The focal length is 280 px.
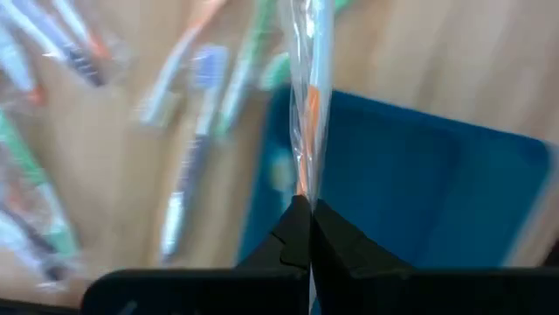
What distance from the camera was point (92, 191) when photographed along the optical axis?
0.22 m

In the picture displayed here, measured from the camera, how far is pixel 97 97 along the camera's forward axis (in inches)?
7.95

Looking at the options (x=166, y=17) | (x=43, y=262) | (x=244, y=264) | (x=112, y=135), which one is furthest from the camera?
(x=43, y=262)

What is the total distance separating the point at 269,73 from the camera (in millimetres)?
201

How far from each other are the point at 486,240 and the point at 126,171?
27.9cm

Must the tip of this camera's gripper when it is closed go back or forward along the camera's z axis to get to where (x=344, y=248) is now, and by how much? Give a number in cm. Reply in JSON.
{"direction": "back", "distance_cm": 4.1}

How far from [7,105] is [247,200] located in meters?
0.18

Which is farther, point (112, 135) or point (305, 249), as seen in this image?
point (112, 135)

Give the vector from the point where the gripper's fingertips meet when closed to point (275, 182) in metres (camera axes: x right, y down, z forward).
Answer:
(-0.015, -0.001, 0.124)

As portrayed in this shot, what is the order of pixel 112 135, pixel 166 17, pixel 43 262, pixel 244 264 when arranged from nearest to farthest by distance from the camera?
1. pixel 244 264
2. pixel 166 17
3. pixel 112 135
4. pixel 43 262

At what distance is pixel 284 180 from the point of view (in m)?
0.23

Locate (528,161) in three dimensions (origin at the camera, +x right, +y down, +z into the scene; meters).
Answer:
(0.165, 0.001, 0.186)

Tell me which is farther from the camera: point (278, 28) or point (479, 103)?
point (479, 103)

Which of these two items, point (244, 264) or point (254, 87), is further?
point (254, 87)

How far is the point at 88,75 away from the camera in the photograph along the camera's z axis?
196 mm

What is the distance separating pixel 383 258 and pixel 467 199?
0.21 metres

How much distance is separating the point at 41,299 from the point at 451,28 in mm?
406

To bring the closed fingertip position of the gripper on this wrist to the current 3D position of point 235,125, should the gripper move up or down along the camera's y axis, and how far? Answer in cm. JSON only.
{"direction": "up", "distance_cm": 4.5}

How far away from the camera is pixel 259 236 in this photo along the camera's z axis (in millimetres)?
249

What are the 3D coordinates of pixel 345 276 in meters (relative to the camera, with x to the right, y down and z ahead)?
(0.014, 0.025, 0.062)

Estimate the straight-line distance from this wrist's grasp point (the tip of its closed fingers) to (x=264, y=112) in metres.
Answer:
0.12

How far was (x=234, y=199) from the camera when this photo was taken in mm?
236

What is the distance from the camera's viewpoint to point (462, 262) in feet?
0.73

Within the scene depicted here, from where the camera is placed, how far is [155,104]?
7.96 inches

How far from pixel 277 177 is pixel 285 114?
5.2 cm

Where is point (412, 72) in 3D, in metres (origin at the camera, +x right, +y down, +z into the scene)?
(0.100, -0.067, 0.216)

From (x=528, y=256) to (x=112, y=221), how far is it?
394mm
